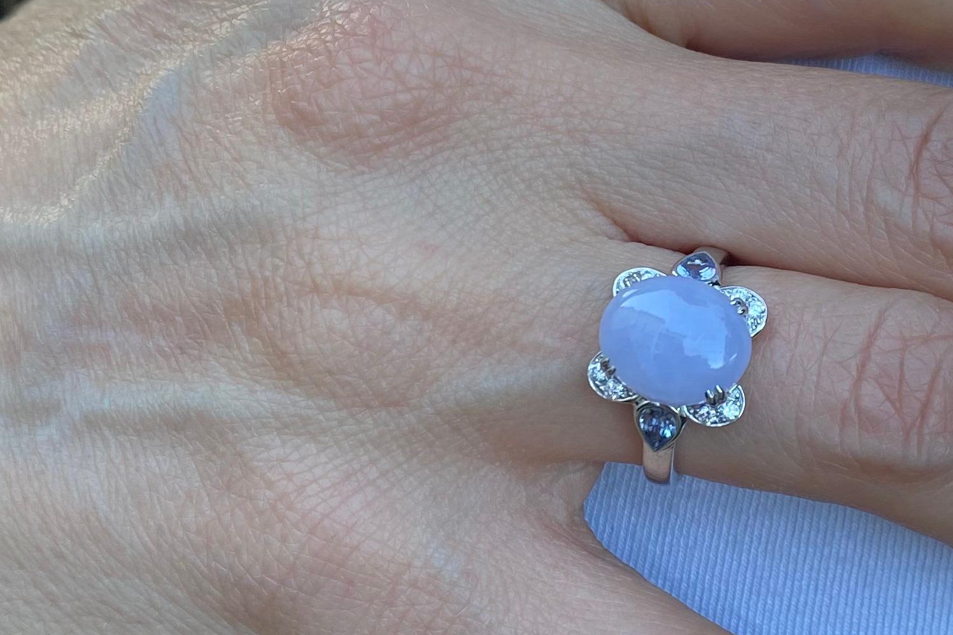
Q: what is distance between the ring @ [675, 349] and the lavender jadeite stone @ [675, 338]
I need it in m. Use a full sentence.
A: The ring @ [675, 349] and the lavender jadeite stone @ [675, 338] sit about 0.001 m from each other.
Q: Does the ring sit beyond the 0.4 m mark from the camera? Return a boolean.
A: false
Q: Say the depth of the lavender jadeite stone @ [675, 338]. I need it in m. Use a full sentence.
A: The camera depth at the lavender jadeite stone @ [675, 338] is 0.204 m.
